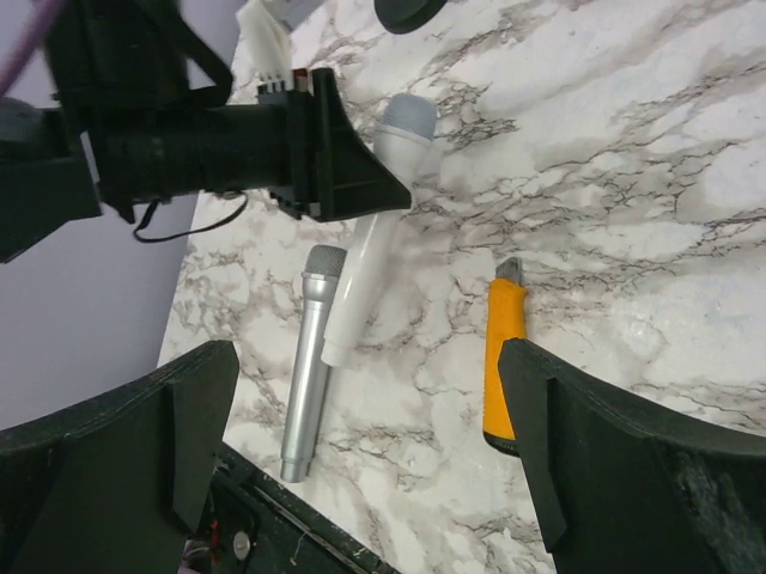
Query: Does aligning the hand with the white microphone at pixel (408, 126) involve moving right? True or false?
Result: True
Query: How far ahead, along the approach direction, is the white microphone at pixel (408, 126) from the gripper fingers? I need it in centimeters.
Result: 23.5 centimeters
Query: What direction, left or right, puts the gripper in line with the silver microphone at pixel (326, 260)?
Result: Left
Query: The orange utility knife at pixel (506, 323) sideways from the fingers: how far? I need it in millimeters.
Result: Right 94 millimeters
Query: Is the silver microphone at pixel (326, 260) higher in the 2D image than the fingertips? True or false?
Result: True
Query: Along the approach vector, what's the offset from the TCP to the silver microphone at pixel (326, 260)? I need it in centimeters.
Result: 23.1 centimeters
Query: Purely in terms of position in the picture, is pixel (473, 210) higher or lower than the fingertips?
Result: Higher
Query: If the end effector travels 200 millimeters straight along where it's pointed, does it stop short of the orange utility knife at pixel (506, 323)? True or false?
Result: False
